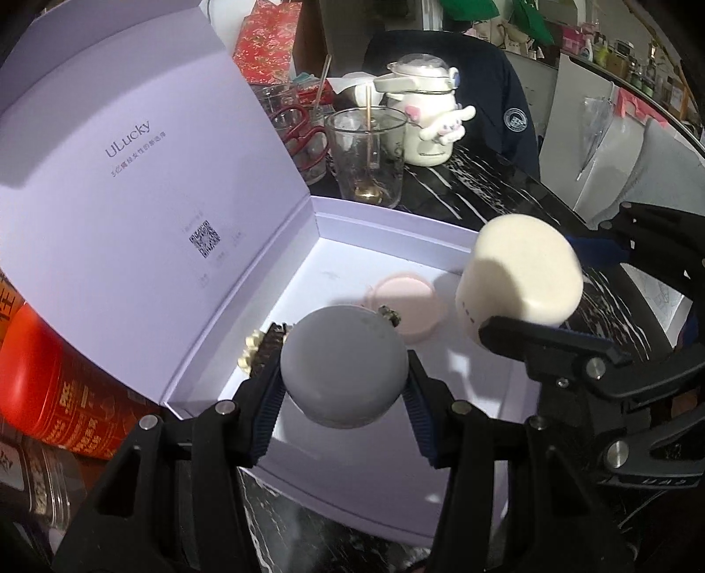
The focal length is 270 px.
nearer to lens (point <377, 239> / point <420, 481>)	Point <420, 481>.
3D dist point <305, 203> to point <350, 388>	19.7 centimetres.
measured distance point <420, 481> to point <179, 175>	26.5 centimetres.
point <350, 388> distance from lens	8.7 centimetres.
point <354, 460> camera distance	16.4 centimetres.
depth reading for point <398, 178>	27.7 centimetres.
camera-to-point <305, 203> distance	24.6 centimetres.
